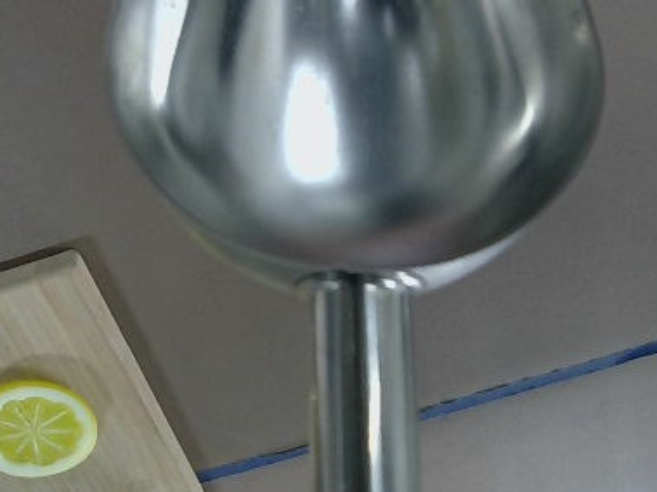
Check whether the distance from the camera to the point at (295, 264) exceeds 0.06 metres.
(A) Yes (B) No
A
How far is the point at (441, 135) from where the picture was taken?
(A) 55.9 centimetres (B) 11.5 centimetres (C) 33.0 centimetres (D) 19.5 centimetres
B
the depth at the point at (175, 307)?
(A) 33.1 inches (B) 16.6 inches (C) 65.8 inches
B
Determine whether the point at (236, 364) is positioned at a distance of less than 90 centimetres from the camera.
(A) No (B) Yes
B
